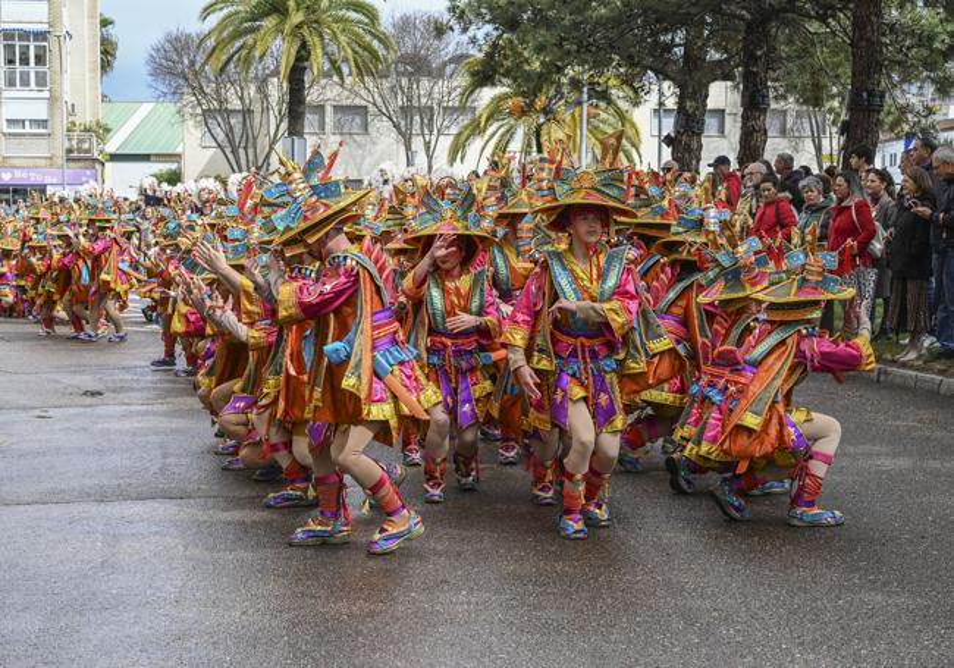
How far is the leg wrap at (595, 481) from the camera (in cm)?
694.5
